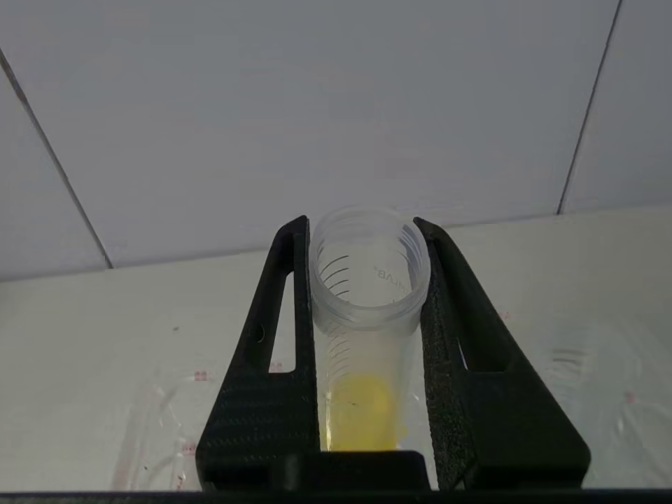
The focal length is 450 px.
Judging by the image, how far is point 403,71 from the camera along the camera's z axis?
309 millimetres

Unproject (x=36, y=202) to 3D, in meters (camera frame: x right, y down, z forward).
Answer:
(-0.236, -0.039, 0.347)

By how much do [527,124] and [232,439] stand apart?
13.45 inches

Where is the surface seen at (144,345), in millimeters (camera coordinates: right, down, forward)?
(-139, 68, 324)

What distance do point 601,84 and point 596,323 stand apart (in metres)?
0.171

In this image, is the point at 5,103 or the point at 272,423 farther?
the point at 5,103

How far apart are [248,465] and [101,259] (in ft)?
1.235

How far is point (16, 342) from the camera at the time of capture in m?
0.334

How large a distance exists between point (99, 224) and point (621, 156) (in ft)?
1.411

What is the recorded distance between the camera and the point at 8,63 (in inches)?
11.02

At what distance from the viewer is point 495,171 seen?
36.7cm

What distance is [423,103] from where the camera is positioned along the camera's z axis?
32.5cm

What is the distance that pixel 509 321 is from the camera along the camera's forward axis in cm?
31.8

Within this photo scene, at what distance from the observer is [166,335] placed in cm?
33.0

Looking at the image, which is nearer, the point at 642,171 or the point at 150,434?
the point at 150,434

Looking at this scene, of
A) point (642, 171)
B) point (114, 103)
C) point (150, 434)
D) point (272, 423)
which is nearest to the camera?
point (272, 423)

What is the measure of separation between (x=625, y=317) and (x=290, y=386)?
12.36 inches

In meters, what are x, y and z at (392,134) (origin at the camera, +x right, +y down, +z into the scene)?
(0.042, -0.088, 0.338)

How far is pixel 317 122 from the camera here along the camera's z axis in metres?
0.327

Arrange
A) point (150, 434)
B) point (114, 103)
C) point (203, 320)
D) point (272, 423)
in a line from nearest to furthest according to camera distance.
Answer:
point (272, 423), point (150, 434), point (114, 103), point (203, 320)

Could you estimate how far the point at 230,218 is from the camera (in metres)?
0.373

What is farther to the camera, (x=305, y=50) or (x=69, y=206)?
(x=69, y=206)

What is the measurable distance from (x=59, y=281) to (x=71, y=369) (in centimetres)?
10.4
